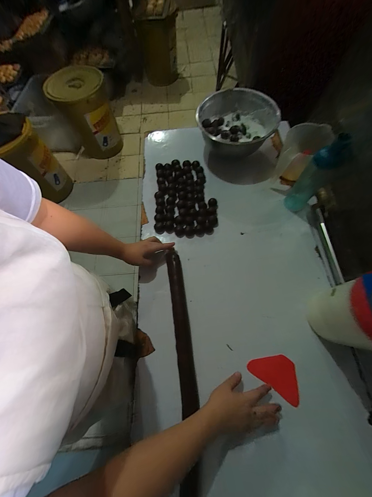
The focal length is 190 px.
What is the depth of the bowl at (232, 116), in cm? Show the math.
Edges: (195, 119), (281, 119)
True size ≈ 35.1 cm
Size in the image = 281 − 195 = 86 px
Distance from the camera = focal length × true size / size in the image = 190 × 35.1 / 86 = 77.5 cm
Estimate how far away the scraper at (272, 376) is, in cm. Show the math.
Edges: (248, 362), (299, 402)
True size ≈ 17.6 cm
Size in the image = √((299 − 248)² + (402 − 362)²) = 65 px
Distance from the camera = focal length × true size / size in the image = 190 × 17.6 / 65 = 51.4 cm
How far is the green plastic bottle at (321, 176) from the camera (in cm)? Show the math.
Edges: (350, 136), (285, 206)
True size ≈ 30.5 cm
Size in the image = √((350 − 285)² + (206 − 136)²) = 96 px
Distance from the camera = focal length × true size / size in the image = 190 × 30.5 / 96 = 60.4 cm
